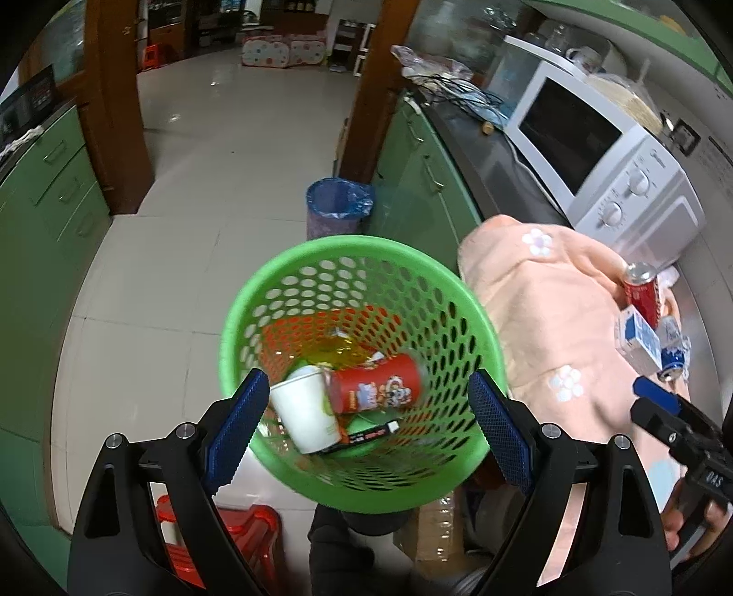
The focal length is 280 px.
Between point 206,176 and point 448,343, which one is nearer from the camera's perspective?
point 448,343

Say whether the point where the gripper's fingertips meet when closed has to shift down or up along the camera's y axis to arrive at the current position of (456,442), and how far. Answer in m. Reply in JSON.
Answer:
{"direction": "down", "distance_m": 0.111}

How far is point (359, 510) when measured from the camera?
0.166 metres

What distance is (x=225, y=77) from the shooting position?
7.189 feet

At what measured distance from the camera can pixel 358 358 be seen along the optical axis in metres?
0.406

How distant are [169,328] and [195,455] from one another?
1.060 m

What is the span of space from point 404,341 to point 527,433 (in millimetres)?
327

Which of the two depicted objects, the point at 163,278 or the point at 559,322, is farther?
the point at 163,278

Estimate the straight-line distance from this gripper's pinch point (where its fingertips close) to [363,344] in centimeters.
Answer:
30.4

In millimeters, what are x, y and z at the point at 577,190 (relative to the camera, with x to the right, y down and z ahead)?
(365, -186, 371)

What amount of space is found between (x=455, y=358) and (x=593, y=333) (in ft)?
0.630

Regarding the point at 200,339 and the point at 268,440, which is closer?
the point at 268,440

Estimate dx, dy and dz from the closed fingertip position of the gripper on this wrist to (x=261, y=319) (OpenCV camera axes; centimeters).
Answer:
(-10.6, -1.2, 13.4)

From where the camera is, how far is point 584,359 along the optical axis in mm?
249

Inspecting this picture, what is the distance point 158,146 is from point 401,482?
2238 millimetres

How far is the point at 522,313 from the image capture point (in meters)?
0.296

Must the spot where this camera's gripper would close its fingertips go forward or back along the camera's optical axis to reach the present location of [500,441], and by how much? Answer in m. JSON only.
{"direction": "back", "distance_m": 0.052}

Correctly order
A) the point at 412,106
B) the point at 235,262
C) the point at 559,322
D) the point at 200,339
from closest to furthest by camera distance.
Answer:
the point at 559,322 < the point at 412,106 < the point at 200,339 < the point at 235,262

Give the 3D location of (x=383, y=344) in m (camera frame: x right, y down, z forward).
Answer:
(0.022, 0.072, 0.426)

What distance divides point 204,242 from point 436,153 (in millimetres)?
1028

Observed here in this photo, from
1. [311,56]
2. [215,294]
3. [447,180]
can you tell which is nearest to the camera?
[447,180]

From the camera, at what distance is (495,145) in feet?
1.701

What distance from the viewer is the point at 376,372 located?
1.119 ft

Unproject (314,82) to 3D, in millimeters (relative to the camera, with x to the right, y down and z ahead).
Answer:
(-602, -2351, 2418)

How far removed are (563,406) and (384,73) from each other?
3.204 feet

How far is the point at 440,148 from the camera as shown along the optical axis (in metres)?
0.525

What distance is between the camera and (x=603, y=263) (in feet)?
1.062
